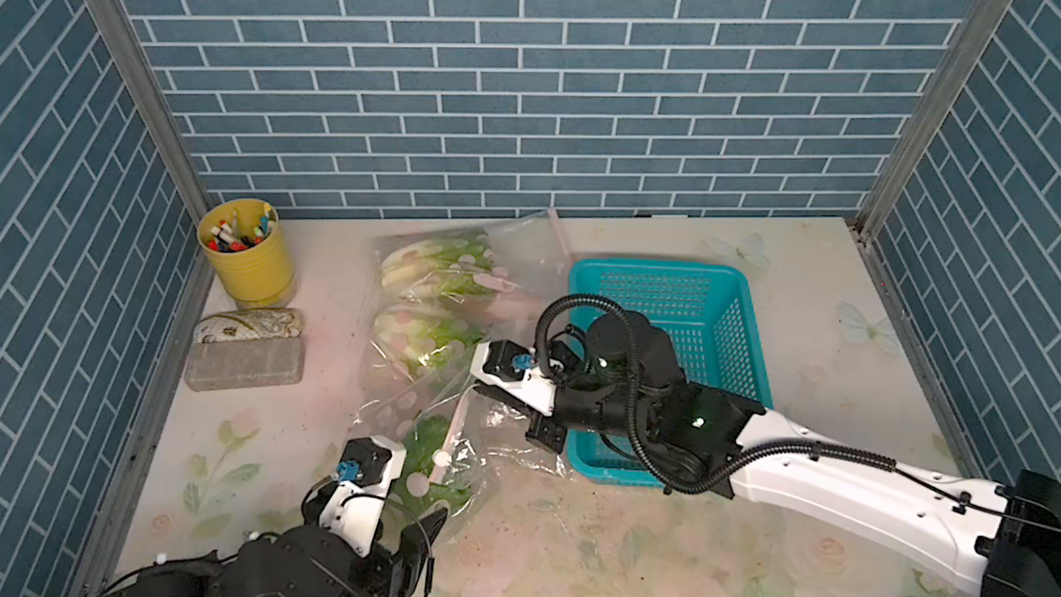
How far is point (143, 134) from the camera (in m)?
1.070
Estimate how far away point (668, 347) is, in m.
0.584
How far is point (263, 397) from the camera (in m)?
1.010
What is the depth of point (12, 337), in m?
0.776
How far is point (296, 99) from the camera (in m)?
1.077
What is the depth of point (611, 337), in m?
0.596
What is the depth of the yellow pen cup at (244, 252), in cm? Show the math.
Edges: (231, 196), (258, 309)
True span ≈ 17.6 cm
Span in the image = √((258 - 231)² + (309 - 196)²) = 116 px
Focal length ≈ 690 px
Depth = focal length · true span / span in the image = 690 · 17.6 / 116 = 104.7 cm
